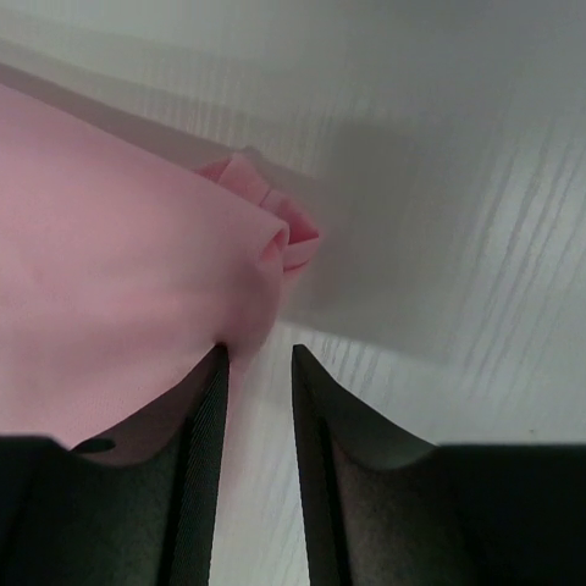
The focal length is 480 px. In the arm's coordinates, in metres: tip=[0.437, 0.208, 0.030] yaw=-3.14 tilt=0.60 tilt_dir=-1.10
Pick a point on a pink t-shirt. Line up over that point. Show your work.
Pink t-shirt: pixel (53, 282)
Where the gripper would land: (270, 335)
Offset right in the picture ≈ -0.082 m
Offset up in the picture ≈ 0.013 m
Picture right, in the arm's axes = (cos(yaw), sin(yaw)) = (cos(-3.14), sin(-3.14)) = (-1.000, -0.002)
Picture up, in the arm's axes = (-sin(yaw), cos(yaw)) = (0.002, -1.000)
Move = offset right · picture right + offset up · picture up = -0.082 · (-1.000, -0.002) + 0.013 · (0.002, -1.000) = (0.082, -0.013) m
Target = tip + move = (0.437, 0.208) + (0.082, -0.013) = (0.519, 0.195) m
Length of the move = √(0.082² + (-0.013)²) = 0.083 m
Lined up before the move (within 0.02 m)? 0.083 ≥ 0.02, so no
